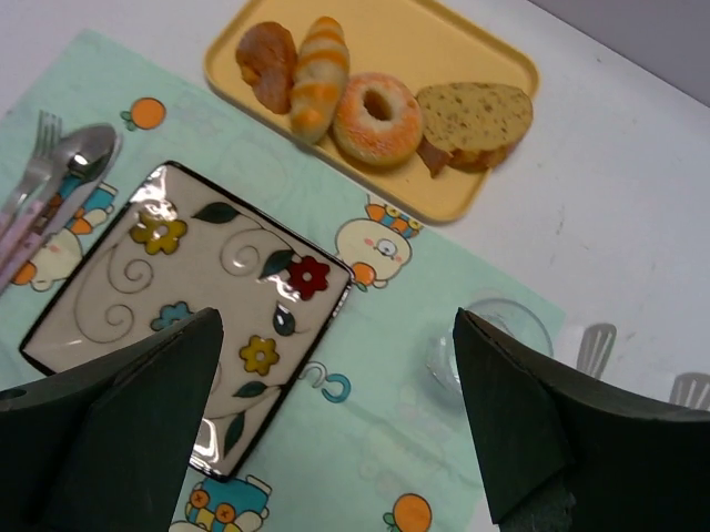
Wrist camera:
Are the camera and the mat located at (336, 321) separated by more than 70 centimetres? Reply YES or NO. NO
How long would a straight line from the plate located at (189, 298) to the mat located at (336, 321) be (centimetres)? 13.3 centimetres
Of the plate located at (189, 298) and pixel (680, 30), is the latter farther from the camera? Reply YES or NO. YES
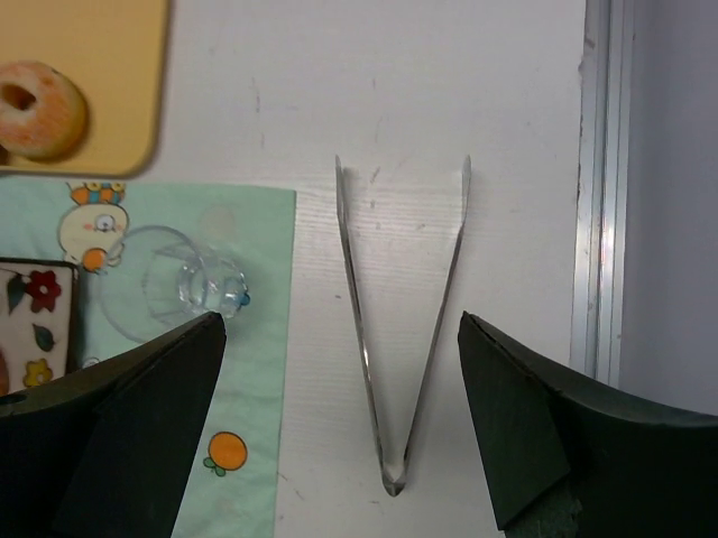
Are the camera and pixel (536, 233) separated by more than 20 centimetres? Reply YES or NO. YES
How long would a straight line from pixel (217, 45) to pixel (536, 233) be (centimetres)? 33.2 centimetres
Of pixel (113, 218) and pixel (174, 383), is the latter farther from the camera? Reply YES or NO. NO
